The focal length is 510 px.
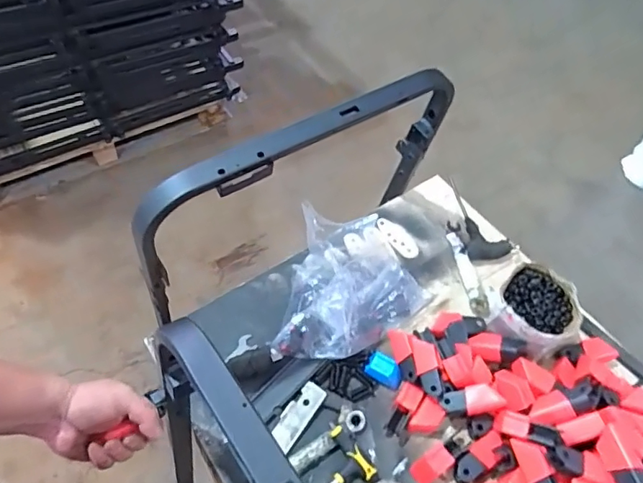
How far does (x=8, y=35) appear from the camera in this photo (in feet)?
4.83

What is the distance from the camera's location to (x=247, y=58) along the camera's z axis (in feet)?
8.76

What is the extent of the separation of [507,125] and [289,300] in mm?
1819

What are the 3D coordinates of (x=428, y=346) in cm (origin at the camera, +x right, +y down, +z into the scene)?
(15.2, 14.9, 73.2)

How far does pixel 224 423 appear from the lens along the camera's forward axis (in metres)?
0.39

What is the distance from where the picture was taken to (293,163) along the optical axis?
204.1 cm

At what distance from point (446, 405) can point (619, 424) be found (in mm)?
209

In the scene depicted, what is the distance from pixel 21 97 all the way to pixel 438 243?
1.47 metres

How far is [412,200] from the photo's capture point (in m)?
0.97

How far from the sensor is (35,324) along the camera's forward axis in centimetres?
162.4

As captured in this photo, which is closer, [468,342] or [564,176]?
[468,342]

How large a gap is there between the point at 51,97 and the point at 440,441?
1645 mm

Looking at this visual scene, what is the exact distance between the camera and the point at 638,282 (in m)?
2.03

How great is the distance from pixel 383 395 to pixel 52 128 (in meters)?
1.59

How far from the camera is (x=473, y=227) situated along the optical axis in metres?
0.94

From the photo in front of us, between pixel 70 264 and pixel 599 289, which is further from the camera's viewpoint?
pixel 599 289

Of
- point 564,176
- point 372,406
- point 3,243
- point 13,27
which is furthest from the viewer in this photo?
point 564,176

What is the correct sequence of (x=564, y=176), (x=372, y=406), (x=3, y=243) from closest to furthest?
1. (x=372, y=406)
2. (x=3, y=243)
3. (x=564, y=176)

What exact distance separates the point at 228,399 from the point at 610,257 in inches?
81.84

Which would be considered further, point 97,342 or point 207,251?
point 207,251

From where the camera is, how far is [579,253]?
2.08 metres

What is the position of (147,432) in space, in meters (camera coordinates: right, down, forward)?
(-0.189, 0.207, 0.544)

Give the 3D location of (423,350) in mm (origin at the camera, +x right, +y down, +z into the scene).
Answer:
(144, 156, 733)
